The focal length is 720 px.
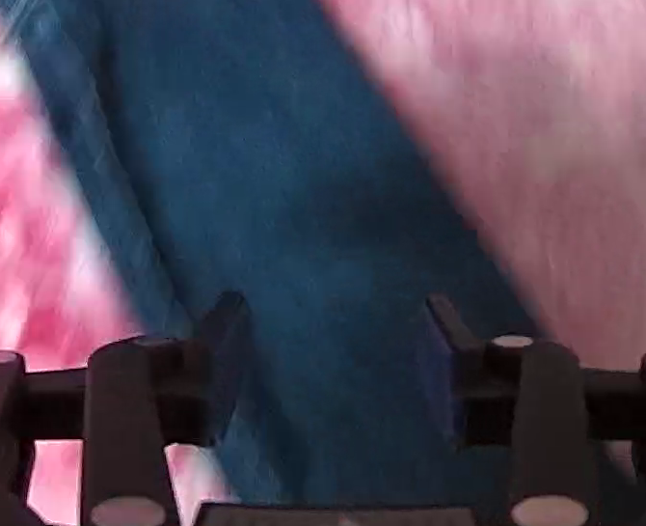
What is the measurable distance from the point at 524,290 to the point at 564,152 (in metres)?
0.099

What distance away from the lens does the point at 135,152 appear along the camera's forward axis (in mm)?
247

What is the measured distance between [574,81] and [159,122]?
0.955 feet

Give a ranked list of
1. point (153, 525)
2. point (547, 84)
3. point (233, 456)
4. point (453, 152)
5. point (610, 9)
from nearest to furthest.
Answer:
point (153, 525)
point (233, 456)
point (453, 152)
point (547, 84)
point (610, 9)

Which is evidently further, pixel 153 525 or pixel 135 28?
pixel 135 28

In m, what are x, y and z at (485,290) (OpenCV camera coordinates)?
(0.073, 0.014, 0.321)

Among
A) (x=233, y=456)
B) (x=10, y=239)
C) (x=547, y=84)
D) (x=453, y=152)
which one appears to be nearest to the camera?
(x=10, y=239)

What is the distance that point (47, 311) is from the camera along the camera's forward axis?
0.225 meters

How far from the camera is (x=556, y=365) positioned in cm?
9.5

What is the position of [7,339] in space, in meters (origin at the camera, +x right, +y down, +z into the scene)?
(-0.101, 0.028, 0.216)

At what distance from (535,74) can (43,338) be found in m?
0.319

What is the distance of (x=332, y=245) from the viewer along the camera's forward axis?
0.287m

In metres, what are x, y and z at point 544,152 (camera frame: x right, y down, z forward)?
(0.128, -0.061, 0.396)

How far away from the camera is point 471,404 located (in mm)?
100

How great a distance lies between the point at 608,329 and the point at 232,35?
27.4 centimetres

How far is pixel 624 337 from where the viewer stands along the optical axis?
1.345 feet

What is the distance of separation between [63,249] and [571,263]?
10.97 inches

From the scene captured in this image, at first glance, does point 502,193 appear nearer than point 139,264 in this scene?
No

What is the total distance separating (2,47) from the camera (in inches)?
8.86

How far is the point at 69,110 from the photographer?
0.233m

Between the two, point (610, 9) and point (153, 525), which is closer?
point (153, 525)

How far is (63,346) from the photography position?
0.226m
